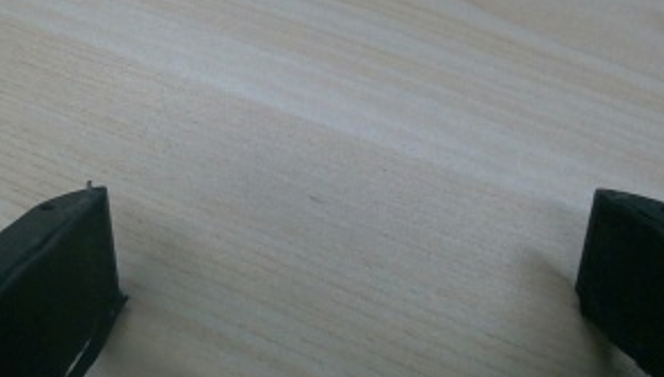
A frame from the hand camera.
Measure the surface at x=612, y=307 to the surface at x=389, y=94, straight line. Roughly is fine. Answer in a sentence.
=> The segment joining the surface at x=612, y=307 and the surface at x=389, y=94 has a length of 65 millimetres.
From the camera's point of view, which is nearer: the surface at x=612, y=307 or the surface at x=389, y=94? Answer in a sentence.
=> From the camera's viewpoint, the closer of the surface at x=612, y=307 and the surface at x=389, y=94 is the surface at x=612, y=307.
Could you estimate how far the surface at x=92, y=286 is from the camera? Roughly is fine. Answer in a sentence.
=> In this image, the depth of the surface at x=92, y=286 is roughly 74 millimetres.
